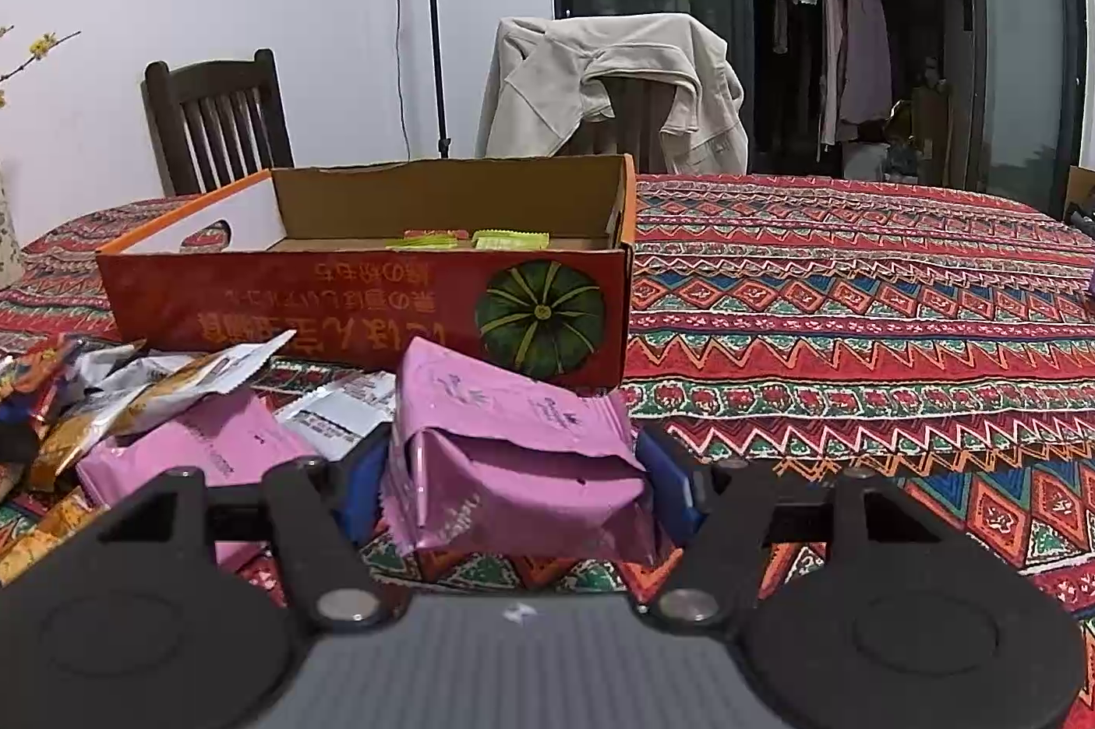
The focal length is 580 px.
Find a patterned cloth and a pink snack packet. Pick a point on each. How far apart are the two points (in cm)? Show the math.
Patterned cloth: at (920, 335), depth ≈ 28.9 cm
Pink snack packet: at (504, 462), depth ≈ 11.2 cm
Difference across the image ≈ 24.3 cm
Depth difference = 28.9 − 11.2 = 17.7 cm
Total distance = √(difference across the image² + depth difference²) = √(24.3² + 17.7²) = 30.1 cm
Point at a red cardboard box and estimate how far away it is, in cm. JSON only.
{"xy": [305, 261], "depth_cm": 26.5}
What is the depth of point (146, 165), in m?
0.849
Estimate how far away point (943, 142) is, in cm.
292.9
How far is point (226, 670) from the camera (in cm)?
4.1
